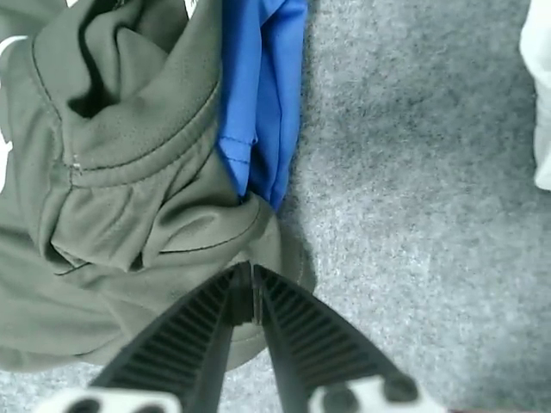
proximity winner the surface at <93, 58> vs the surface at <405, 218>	surface at <93, 58>
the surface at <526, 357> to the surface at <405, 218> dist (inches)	3.5
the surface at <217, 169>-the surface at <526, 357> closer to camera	surface at <217, 169>
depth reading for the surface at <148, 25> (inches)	5.6
